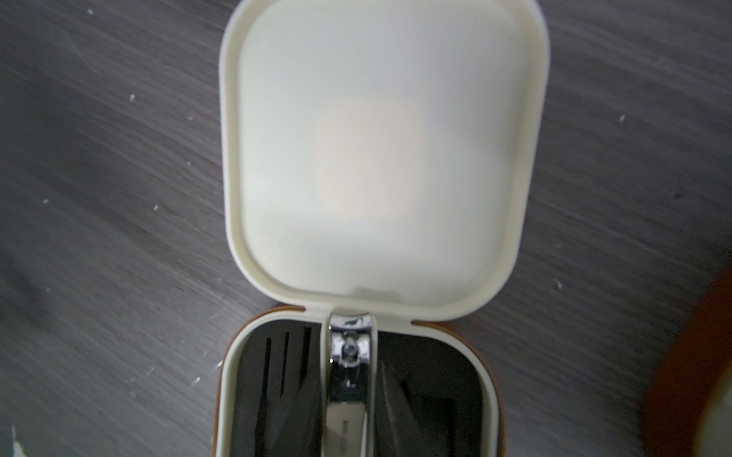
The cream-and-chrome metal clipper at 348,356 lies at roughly 8 centimetres from the camera.
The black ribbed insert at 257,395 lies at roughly 11 centimetres from the camera.
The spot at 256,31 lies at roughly 11 centimetres from the camera.
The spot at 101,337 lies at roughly 13 centimetres from the camera.
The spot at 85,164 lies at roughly 14 centimetres from the camera.
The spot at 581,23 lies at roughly 11 centimetres from the camera.
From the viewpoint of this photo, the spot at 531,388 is 11 centimetres away.
